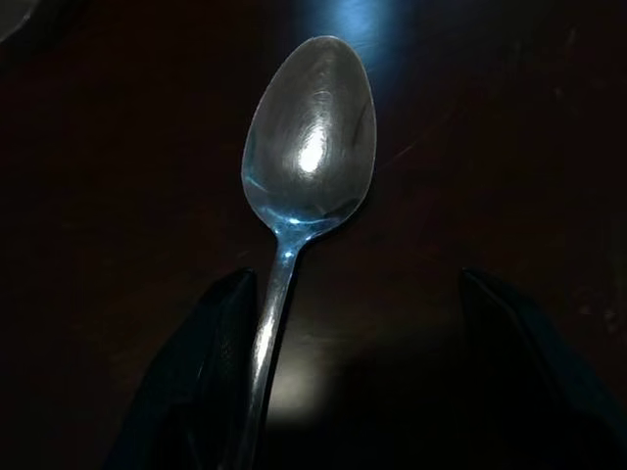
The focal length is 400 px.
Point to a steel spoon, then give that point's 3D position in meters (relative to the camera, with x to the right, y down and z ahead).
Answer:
(312, 137), at (-0.001, -0.026, 0.111)

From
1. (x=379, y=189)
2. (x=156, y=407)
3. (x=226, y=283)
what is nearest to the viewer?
(x=156, y=407)

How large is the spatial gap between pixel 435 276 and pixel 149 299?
3.19 inches

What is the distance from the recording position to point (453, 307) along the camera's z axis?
0.110m

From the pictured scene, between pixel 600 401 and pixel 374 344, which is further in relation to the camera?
pixel 374 344

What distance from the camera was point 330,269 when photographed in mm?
113

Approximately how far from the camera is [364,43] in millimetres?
141

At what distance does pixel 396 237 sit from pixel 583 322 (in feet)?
0.178

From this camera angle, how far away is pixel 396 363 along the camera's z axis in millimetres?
107

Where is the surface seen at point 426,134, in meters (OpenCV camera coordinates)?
(0.036, -0.031, 0.127)

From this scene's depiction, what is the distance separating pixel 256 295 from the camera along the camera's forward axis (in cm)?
9.8

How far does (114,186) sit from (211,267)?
0.040 metres

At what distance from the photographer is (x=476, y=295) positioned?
9.0 cm

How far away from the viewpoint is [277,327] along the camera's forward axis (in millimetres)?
100

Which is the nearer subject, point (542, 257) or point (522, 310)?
point (522, 310)

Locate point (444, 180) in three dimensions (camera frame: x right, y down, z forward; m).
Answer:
(0.040, -0.016, 0.122)

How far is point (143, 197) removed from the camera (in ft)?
0.394

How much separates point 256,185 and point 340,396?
0.059 meters
